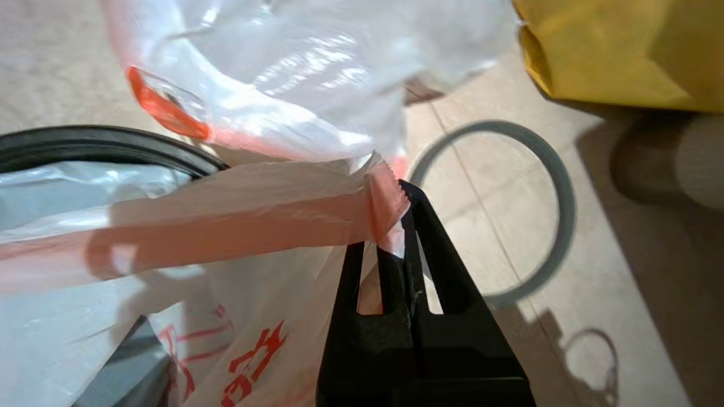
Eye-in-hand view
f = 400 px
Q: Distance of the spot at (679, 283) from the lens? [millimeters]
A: 643 mm
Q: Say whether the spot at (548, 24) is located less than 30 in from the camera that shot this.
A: yes
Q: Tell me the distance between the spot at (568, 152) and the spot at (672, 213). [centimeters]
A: 21.8 cm
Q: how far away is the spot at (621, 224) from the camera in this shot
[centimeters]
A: 61.8 cm
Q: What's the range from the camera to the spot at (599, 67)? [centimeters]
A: 49.9 cm
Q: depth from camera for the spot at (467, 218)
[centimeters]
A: 55.8 cm
